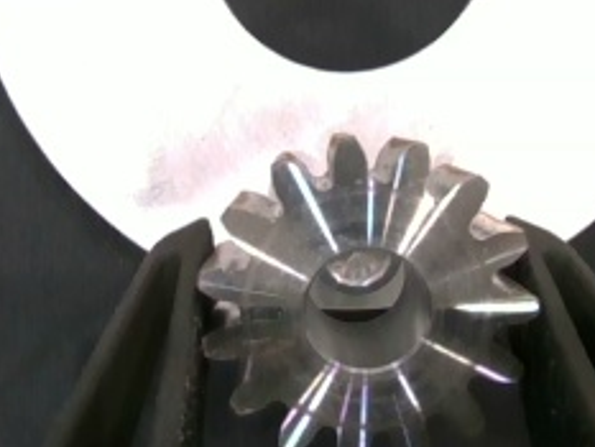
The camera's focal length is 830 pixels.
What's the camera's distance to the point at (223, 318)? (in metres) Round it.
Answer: 0.11 metres
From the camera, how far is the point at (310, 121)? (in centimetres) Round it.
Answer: 15 centimetres
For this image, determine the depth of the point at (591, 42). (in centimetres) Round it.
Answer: 14 centimetres
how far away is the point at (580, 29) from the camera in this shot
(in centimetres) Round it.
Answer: 14 centimetres
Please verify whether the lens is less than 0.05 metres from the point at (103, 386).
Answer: no
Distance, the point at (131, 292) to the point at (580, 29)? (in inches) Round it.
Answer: 4 inches
